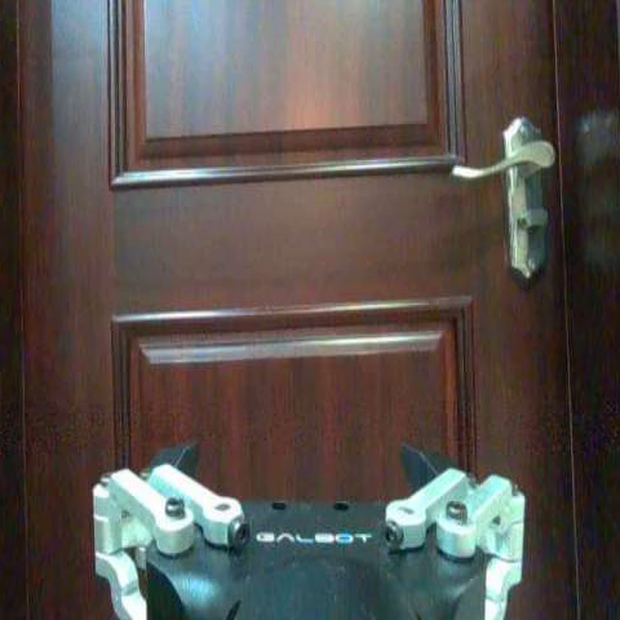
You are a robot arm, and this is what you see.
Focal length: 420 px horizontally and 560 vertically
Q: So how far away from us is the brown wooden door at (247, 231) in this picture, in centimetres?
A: 52.7 cm
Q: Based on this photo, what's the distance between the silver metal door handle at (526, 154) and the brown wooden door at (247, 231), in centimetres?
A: 33.3 cm
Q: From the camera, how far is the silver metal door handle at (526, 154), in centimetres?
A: 47.7 cm
